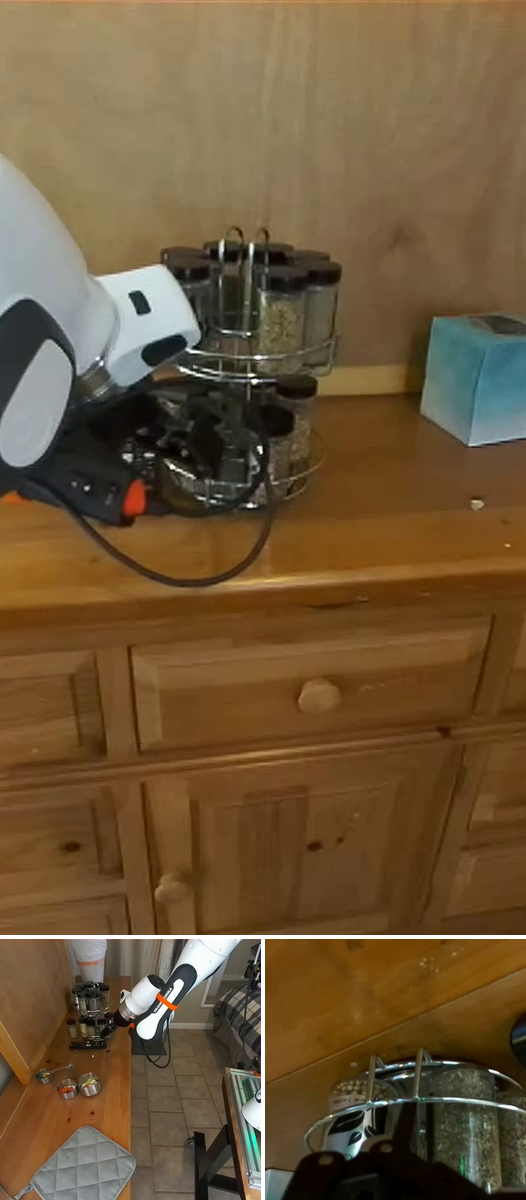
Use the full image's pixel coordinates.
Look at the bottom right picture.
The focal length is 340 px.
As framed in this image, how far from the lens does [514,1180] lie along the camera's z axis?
0.619 feet

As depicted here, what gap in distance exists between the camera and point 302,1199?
95 mm

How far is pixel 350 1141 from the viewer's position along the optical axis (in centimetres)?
19.8

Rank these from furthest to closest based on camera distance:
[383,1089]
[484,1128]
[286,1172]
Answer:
[286,1172]
[383,1089]
[484,1128]

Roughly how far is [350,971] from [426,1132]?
0.092 metres

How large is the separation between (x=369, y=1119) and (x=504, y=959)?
112 millimetres

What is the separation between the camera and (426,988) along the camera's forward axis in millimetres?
165

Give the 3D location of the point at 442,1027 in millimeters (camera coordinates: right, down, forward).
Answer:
(27, -24, 191)

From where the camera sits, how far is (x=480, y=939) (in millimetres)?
139

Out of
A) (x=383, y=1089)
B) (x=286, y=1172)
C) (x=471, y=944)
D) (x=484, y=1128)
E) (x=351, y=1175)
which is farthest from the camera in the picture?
(x=286, y=1172)

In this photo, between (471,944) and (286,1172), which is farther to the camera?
(286,1172)

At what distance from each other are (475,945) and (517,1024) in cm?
5.7

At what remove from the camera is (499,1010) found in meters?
0.176

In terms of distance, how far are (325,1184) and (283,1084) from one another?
166 mm

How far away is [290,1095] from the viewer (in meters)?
0.268

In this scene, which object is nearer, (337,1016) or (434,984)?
(434,984)

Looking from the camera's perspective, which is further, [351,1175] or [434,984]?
[434,984]

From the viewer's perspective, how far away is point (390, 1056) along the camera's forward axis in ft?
0.718

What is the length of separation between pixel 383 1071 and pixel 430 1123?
46 millimetres

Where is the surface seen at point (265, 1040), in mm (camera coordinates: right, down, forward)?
(-73, -17, 207)

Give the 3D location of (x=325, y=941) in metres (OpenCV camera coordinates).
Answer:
(-0.028, -0.053, 0.145)

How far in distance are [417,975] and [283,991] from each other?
6.5cm

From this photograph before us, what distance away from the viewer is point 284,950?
0.150 metres
